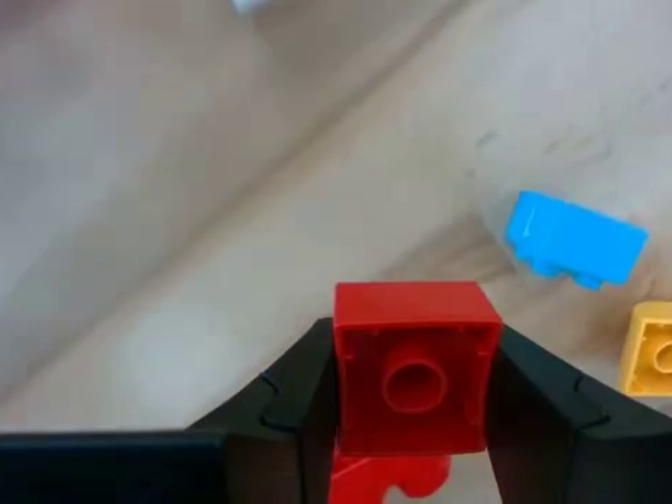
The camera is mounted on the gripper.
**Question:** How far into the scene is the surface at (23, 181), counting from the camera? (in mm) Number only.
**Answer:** 165

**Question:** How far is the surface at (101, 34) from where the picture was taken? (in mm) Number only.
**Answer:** 152

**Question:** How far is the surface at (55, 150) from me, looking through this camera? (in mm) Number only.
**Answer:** 162

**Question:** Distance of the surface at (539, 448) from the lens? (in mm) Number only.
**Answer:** 67

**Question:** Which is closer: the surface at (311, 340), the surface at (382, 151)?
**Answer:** surface at (311, 340)

